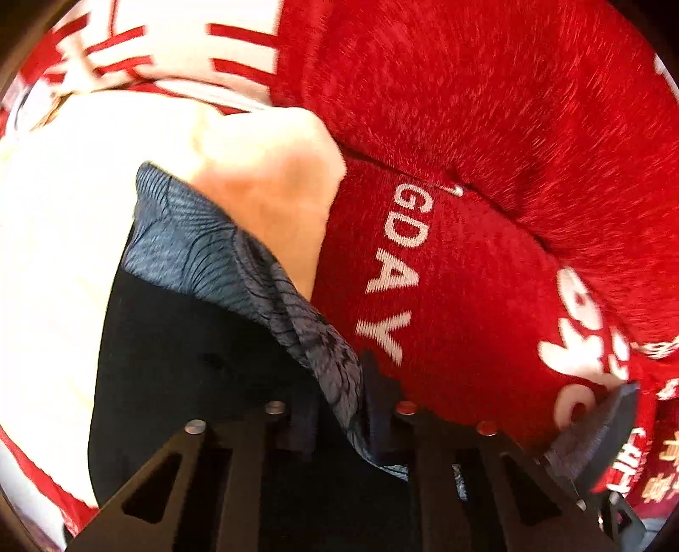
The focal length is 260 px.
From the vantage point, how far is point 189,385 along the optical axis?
0.349 ft

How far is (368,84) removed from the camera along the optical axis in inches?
5.91

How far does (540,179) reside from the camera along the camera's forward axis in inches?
5.79

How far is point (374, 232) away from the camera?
0.624 feet

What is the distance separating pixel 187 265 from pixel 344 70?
0.17 meters

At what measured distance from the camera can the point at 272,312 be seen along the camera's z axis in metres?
0.11

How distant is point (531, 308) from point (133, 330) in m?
0.31

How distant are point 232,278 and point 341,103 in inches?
6.19

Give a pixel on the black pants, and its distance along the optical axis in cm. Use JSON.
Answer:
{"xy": [191, 361], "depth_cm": 11.2}

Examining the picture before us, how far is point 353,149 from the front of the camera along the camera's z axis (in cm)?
20.2

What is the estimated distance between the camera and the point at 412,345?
0.544 ft

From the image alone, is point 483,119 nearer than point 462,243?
Yes

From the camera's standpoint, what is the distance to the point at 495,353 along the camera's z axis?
0.18 m

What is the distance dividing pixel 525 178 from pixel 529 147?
0.101ft

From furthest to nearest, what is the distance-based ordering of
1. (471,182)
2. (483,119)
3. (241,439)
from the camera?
(471,182)
(483,119)
(241,439)

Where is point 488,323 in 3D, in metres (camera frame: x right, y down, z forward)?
(0.117, 0.027, 0.184)

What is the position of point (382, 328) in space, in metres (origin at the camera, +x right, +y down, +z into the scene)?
(0.027, 0.024, 0.166)

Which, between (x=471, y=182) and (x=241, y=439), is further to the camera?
(x=471, y=182)
